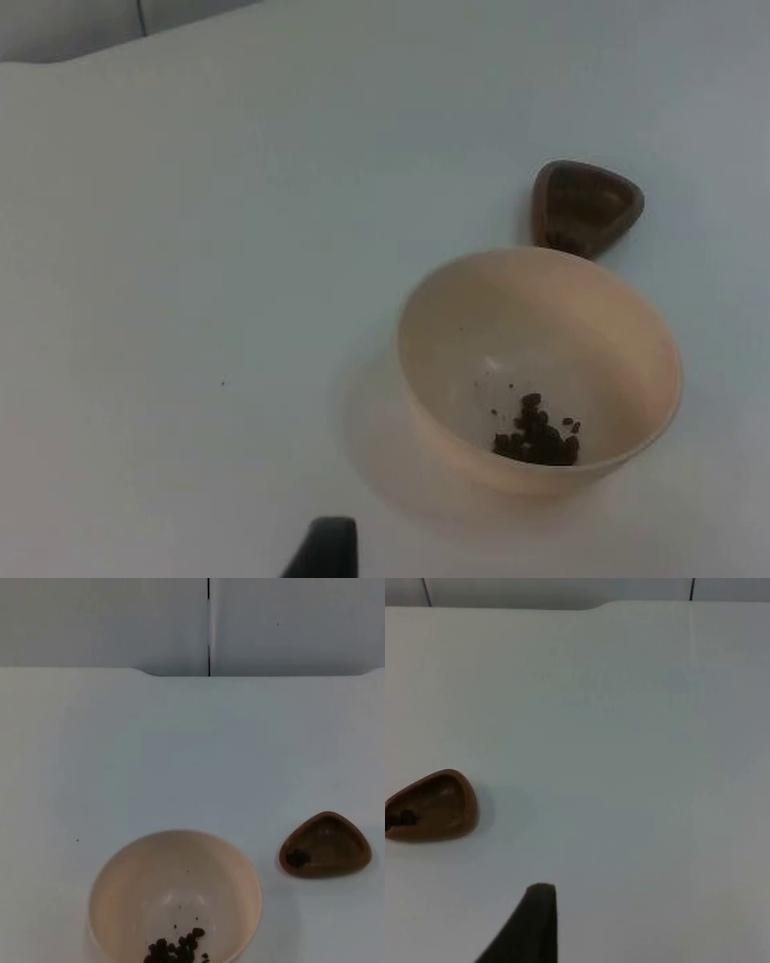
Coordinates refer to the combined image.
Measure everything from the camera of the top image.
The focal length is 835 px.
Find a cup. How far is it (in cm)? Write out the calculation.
Position in the image: (587, 205)
Endpoints: (532, 196), (634, 224)
Apparent size = sqrt((634 - 532)^2 + (224 - 196)^2) = 106 px
Real size: about 7.2 cm
Distance from the camera = focal length * real size / apparent size = 835 * 7.2 / 106 = 56.7 cm
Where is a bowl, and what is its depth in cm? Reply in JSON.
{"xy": [539, 355], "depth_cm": 50.0}
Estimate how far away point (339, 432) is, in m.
0.47
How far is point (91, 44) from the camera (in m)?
0.73
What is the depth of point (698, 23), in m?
0.78
